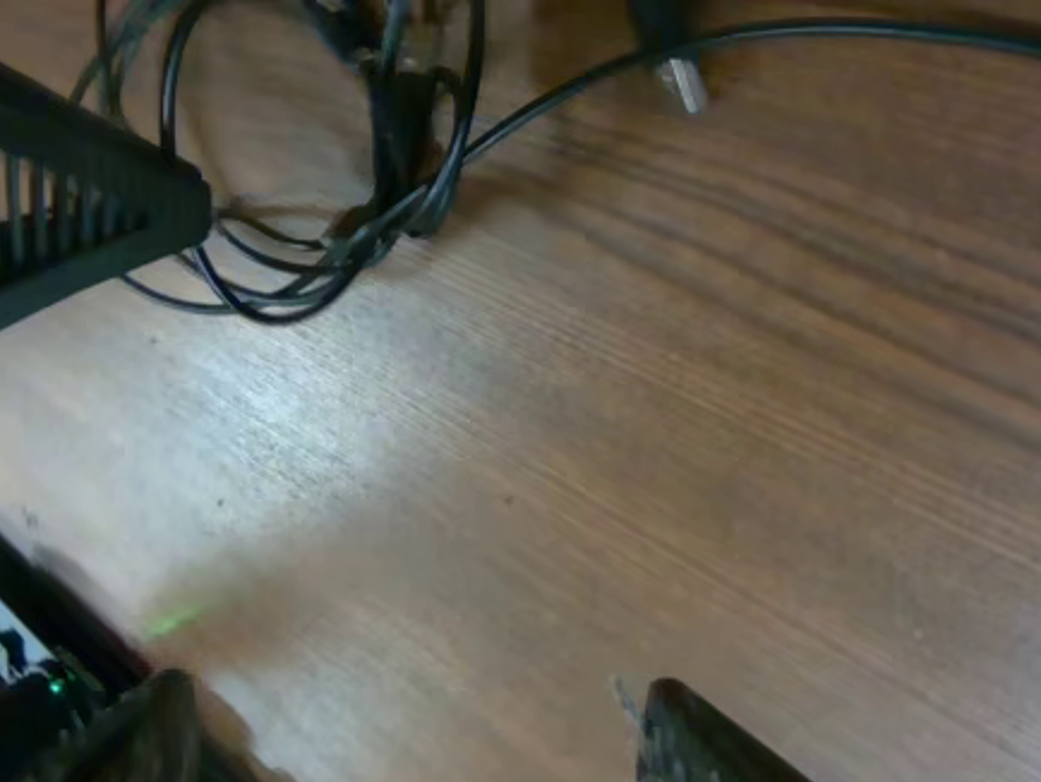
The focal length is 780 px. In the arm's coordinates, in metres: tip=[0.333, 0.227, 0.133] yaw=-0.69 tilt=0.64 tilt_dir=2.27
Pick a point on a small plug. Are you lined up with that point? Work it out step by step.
Small plug: pixel (658, 39)
Going straight down, the gripper lands at: (747, 427)
Gap right in the image ≈ -0.032 m
Gap up in the image ≈ 0.094 m
Image right, in the arm's axes = (cos(yaw), sin(yaw)) = (cos(-0.69), sin(-0.69)) = (0.771, -0.637)
Image up, in the arm's axes = (-sin(yaw), cos(yaw)) = (0.637, 0.771)
Move = gap right * image right + gap up * image up = -0.032 * (0.771, -0.637) + 0.094 * (0.637, 0.771) = (0.035, 0.093) m
Goal = tip + move = (0.333, 0.227) + (0.035, 0.093) = (0.368, 0.320) m
Distance to move = sqrt(0.035^2 + 0.093^2) = 0.099 m
Lined up (within 0.02 m)? 0.099 >= 0.02, so no
